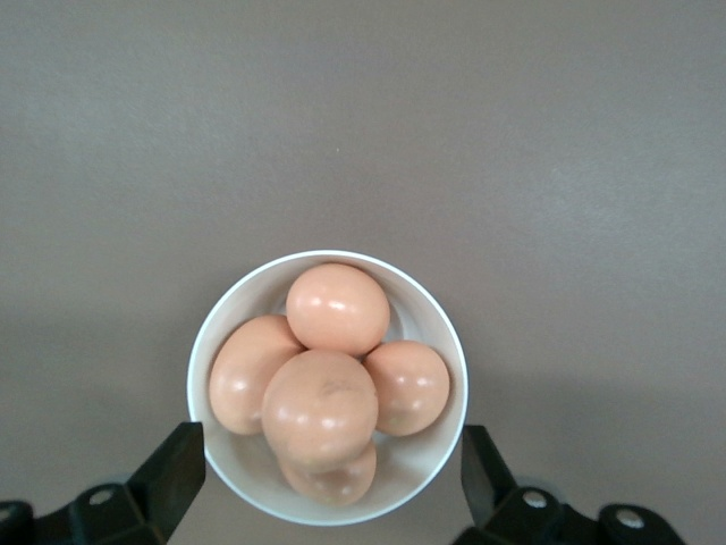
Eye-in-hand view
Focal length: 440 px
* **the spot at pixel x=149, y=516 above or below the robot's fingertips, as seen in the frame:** below
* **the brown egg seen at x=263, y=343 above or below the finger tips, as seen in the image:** above
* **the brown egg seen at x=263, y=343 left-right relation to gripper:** left
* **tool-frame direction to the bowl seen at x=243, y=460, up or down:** down
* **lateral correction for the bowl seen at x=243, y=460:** left
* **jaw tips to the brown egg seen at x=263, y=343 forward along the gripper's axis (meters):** 0.029
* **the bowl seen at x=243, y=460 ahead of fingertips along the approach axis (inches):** 1.0
